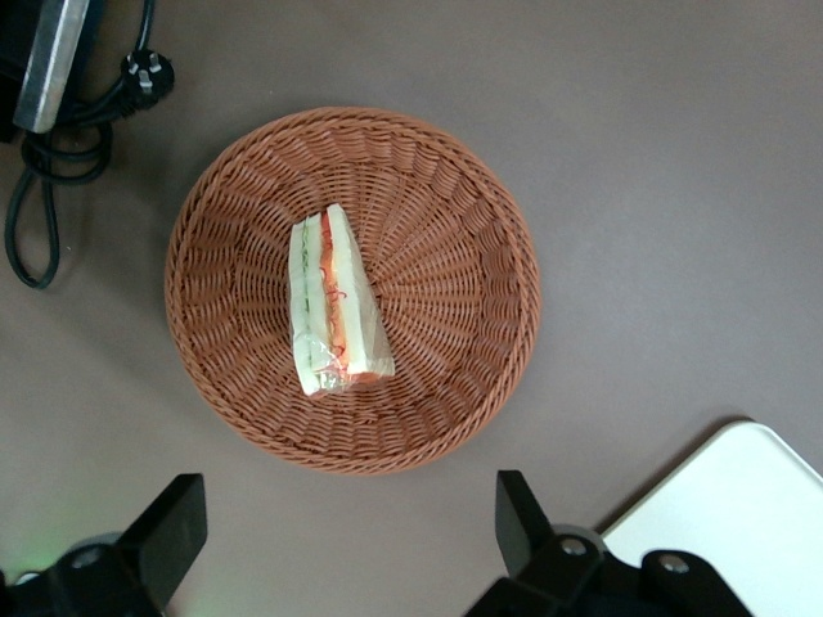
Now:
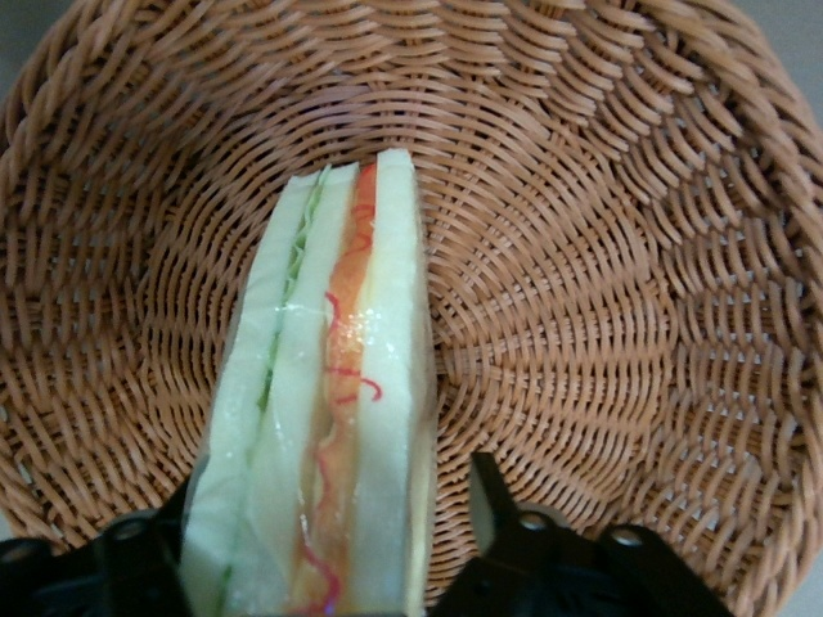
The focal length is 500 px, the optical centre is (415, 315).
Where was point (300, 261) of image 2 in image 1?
[307, 259]
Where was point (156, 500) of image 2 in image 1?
[264, 389]
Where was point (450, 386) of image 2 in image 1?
[384, 299]
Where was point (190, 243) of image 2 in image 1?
[252, 265]
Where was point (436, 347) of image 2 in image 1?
[373, 283]
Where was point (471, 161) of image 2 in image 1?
[367, 199]
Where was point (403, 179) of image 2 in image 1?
[339, 217]
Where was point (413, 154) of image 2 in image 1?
[342, 203]
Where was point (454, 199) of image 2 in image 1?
[364, 217]
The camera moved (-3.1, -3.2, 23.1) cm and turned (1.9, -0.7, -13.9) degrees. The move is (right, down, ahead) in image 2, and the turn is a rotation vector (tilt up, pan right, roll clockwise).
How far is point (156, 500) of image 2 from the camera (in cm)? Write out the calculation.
Match in image 1: (264, 389)
Lens distortion: small
Without the rotation = (264, 389) rotated by (-1.9, 0.7, 13.9) degrees = (255, 368)
Parallax in y = 368 - 500 = -132 px
Pixels from centre = 368 - 315 = 53 px
Depth = (focal length * move down - pixels from centre * move ahead) / parallax = (500 * (-3.2) - 53 * 23.1) / (-132) = (-1600 - 1224.3) / (-132) = -2824.3 / (-132) = 21.4 cm
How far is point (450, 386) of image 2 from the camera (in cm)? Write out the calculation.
Match in image 1: (384, 299)
Lens distortion: small
Without the rotation = (384, 299) rotated by (-1.9, 0.7, 13.9) degrees = (393, 309)
Parallax in y = 309 - 386 = -77 px
Pixels from centre = 309 - 315 = -6 px
Depth = (focal length * move down - pixels from centre * move ahead) / parallax = (500 * (-3.2) - (-6) * 23.1) / (-77) = (-1600 - (-138.6)) / (-77) = -1461.4 / (-77) = 19.0 cm
